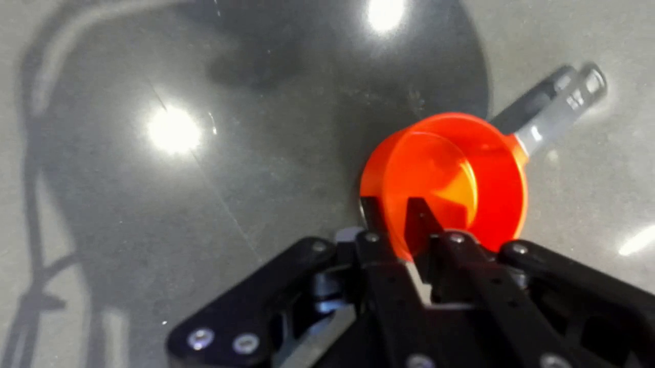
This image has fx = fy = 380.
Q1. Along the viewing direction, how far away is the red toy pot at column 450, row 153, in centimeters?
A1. 20.3 centimeters

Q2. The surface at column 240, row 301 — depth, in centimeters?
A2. 9.4 centimeters

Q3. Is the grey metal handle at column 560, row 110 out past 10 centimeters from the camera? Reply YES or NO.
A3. YES

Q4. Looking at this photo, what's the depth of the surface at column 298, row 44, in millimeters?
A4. 206 millimeters

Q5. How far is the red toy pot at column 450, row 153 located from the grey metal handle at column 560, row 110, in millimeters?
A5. 76 millimeters

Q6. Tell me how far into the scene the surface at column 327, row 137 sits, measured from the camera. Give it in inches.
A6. 8.1 inches

